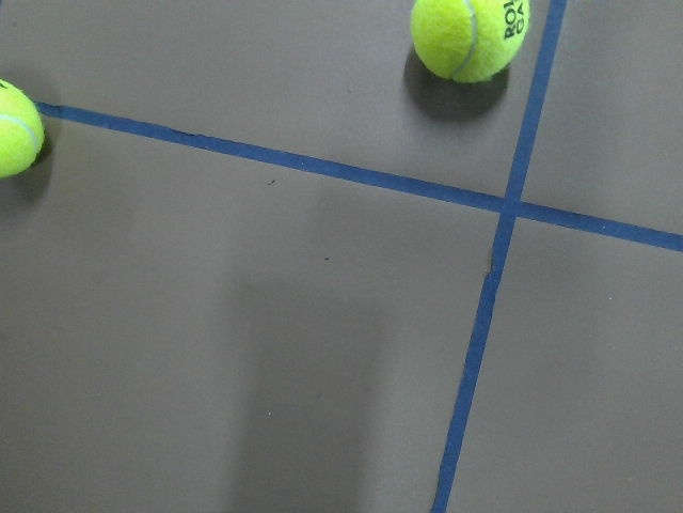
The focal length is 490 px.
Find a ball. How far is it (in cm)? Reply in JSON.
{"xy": [465, 40], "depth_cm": 27.2}
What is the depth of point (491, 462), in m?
0.319
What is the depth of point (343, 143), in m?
0.337
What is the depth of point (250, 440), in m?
0.339
